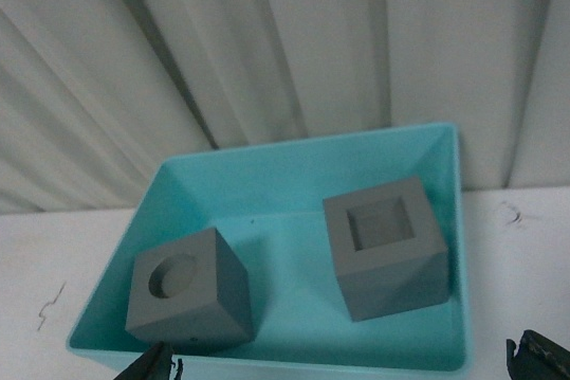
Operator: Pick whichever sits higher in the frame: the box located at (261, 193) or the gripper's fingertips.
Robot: the box located at (261, 193)
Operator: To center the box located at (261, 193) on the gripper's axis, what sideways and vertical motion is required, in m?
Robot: left 0.04 metres, then down 0.12 metres
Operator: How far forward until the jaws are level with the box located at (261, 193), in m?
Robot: approximately 0.38 metres
